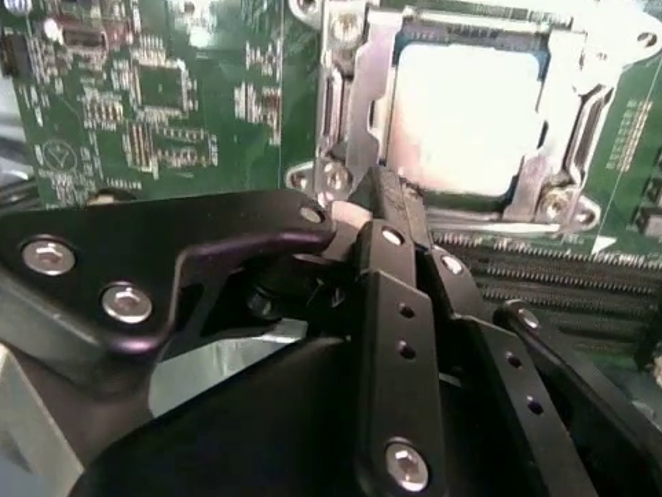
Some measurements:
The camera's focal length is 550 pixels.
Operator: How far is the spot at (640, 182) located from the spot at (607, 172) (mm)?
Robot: 11mm
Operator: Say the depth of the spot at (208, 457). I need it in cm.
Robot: 6.3cm
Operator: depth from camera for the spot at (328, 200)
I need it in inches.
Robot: 7.1in
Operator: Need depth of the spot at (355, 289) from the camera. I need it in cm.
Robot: 10.1cm
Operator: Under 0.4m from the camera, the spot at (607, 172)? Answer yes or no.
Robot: yes
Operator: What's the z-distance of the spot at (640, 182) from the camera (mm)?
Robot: 168mm
